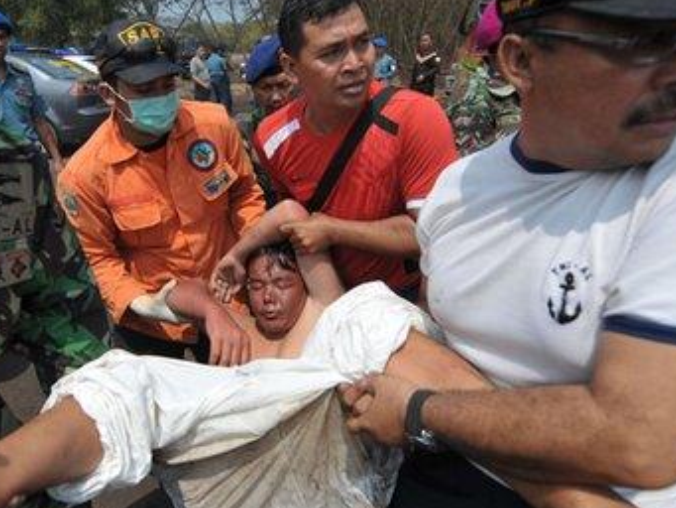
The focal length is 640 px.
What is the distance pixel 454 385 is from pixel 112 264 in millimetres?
1547

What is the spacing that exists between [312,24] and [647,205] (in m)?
1.55

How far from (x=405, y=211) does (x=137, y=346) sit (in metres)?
1.22

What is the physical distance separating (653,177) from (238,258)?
1.44 meters

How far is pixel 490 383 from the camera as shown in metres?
1.38

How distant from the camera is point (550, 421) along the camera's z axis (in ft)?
3.59

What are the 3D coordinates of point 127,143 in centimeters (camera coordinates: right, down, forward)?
(-81, -42, 241)

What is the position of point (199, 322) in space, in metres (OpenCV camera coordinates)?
(-0.49, 0.24, 2.22)

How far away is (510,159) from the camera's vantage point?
1.36 m

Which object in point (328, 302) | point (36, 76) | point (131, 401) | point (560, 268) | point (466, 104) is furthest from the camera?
point (36, 76)

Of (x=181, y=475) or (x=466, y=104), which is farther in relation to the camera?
(x=466, y=104)

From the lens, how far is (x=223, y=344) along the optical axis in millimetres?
2042

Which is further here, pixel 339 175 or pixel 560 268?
pixel 339 175

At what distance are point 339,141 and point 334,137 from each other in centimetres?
4

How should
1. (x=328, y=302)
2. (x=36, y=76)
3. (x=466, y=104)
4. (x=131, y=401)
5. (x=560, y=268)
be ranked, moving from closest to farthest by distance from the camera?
(x=560, y=268) → (x=131, y=401) → (x=328, y=302) → (x=466, y=104) → (x=36, y=76)

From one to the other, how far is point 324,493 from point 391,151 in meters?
1.18

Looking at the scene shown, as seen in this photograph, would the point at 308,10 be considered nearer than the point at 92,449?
No

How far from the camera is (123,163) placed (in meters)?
2.37

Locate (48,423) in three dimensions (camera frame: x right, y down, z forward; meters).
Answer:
(-0.57, 0.34, 1.21)

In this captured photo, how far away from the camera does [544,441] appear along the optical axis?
43.3 inches

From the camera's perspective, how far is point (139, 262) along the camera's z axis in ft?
8.17

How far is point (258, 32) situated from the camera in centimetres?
2666

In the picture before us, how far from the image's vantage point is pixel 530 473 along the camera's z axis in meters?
1.19
